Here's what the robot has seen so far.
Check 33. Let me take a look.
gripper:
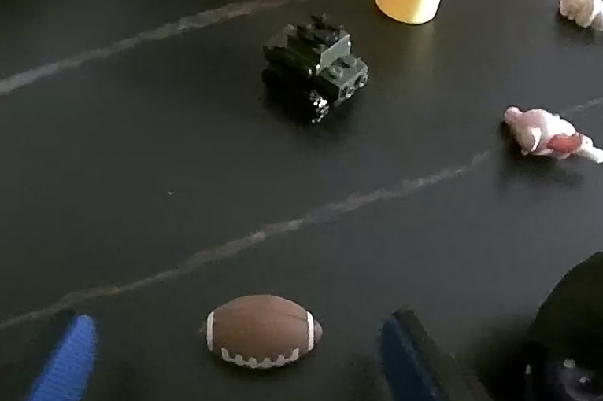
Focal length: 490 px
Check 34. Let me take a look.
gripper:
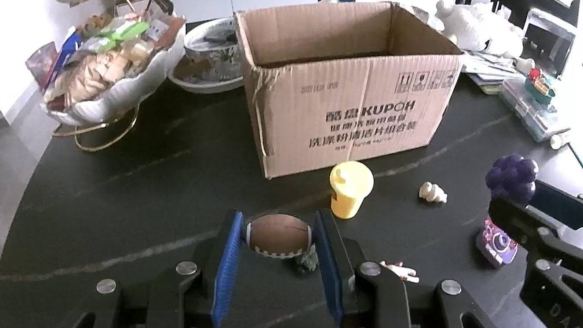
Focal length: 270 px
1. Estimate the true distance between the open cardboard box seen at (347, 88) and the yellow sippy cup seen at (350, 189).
About 92 millimeters apart.
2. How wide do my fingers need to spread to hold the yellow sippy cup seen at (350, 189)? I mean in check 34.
Best guess: 39 millimeters.
